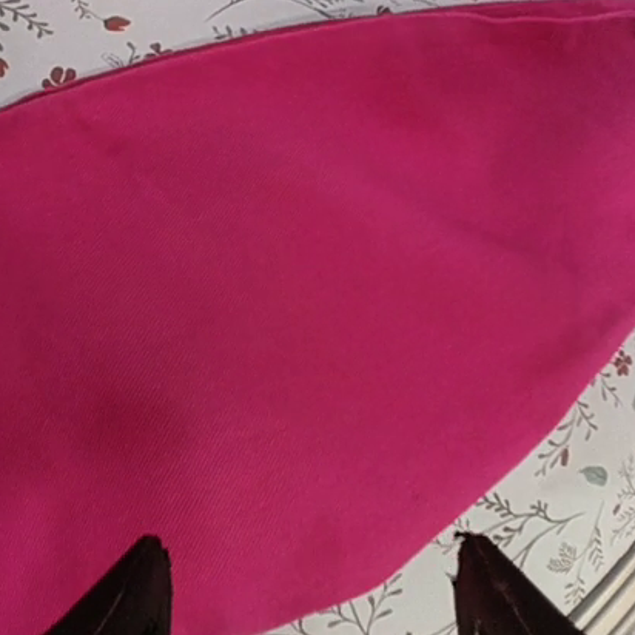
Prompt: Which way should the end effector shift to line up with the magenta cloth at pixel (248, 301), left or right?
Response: left

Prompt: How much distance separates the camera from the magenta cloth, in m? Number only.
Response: 0.199

